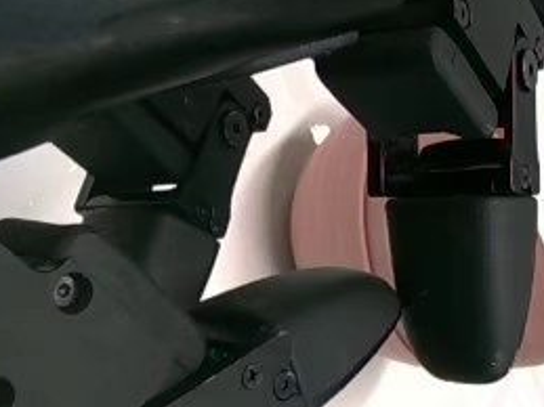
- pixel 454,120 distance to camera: 0.129 m
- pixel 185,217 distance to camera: 0.122 m
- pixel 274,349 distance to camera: 0.112 m
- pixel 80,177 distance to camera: 0.277 m
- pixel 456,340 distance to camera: 0.142 m
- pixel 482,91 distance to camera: 0.129 m
